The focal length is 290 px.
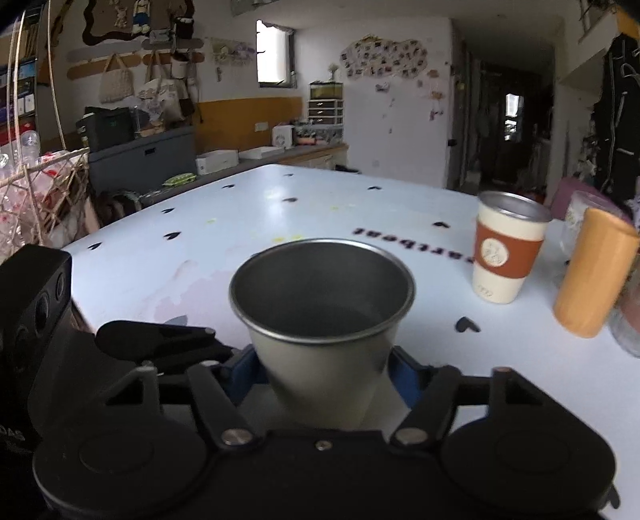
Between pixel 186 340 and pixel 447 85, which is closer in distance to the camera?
pixel 186 340

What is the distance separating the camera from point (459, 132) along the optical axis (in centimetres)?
266.8

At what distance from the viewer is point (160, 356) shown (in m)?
0.155

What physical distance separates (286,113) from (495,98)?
310.8 cm

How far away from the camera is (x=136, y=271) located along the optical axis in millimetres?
341

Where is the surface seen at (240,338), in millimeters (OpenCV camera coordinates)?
(-73, 51, 242)

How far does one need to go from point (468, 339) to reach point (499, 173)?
4674 mm

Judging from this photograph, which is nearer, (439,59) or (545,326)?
(545,326)

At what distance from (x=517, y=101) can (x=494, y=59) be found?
758 millimetres

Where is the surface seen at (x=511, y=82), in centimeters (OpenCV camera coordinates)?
(272.1, -287.8, 303.1)

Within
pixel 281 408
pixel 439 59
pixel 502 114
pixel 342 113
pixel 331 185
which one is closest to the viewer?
pixel 281 408

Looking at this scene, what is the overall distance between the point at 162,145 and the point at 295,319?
6.079 feet

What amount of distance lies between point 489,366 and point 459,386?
160 mm

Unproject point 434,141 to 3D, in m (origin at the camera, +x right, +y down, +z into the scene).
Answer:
(1.007, -1.274, 2.447)

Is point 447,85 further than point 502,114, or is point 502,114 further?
point 502,114

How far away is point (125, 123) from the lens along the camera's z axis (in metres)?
1.227

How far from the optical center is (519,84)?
9.782ft

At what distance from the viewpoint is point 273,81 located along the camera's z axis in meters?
2.571

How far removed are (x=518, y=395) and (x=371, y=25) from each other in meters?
3.249

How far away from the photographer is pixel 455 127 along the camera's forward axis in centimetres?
247.0

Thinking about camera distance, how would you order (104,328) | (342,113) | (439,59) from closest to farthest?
(104,328) < (439,59) < (342,113)

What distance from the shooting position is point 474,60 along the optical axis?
295.9 centimetres

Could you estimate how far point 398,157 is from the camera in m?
2.715
